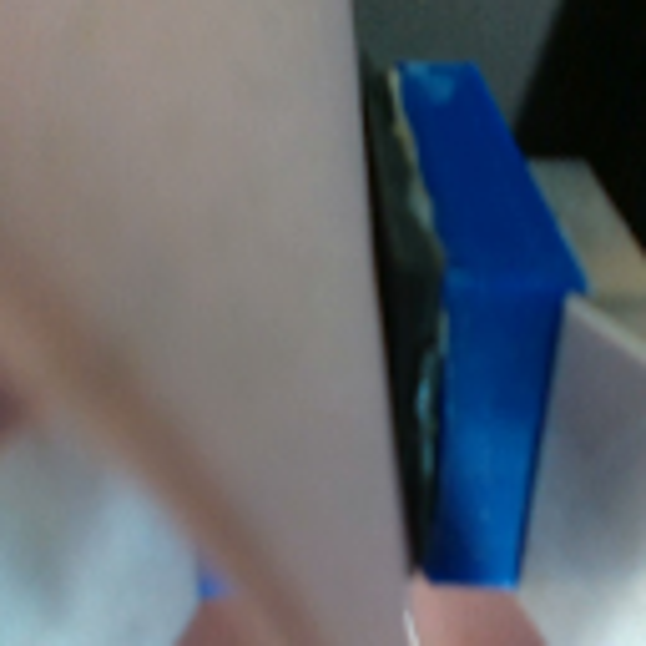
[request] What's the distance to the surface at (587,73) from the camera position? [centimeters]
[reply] Depth: 33.8cm.
